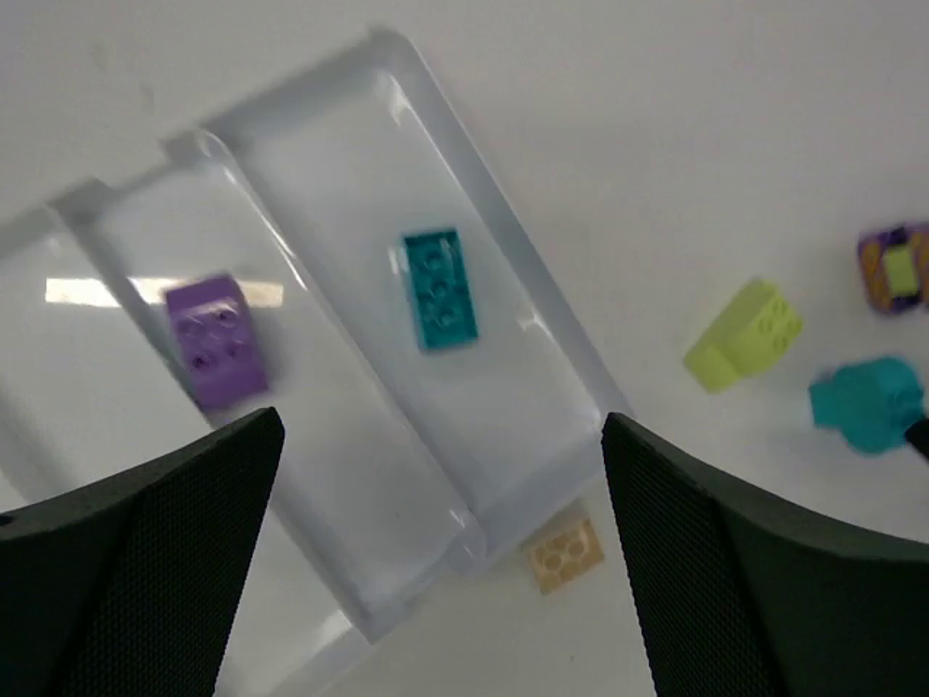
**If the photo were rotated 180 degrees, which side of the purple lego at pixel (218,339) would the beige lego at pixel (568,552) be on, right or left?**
left

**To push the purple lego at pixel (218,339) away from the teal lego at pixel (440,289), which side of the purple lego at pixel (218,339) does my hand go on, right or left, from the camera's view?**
right

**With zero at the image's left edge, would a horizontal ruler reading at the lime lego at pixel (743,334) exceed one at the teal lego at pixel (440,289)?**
yes

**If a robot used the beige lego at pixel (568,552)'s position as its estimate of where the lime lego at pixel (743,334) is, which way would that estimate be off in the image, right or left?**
left

